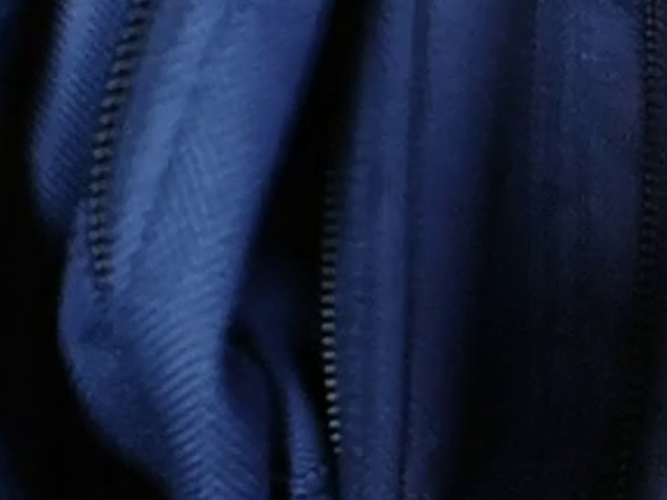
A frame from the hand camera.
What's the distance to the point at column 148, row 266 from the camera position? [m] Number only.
0.087

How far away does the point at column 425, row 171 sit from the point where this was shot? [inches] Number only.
3.9

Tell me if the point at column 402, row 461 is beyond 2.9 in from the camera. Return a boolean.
true

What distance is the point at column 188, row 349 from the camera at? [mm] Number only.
87

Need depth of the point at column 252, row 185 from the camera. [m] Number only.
0.091

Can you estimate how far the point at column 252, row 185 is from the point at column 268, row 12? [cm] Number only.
2.1

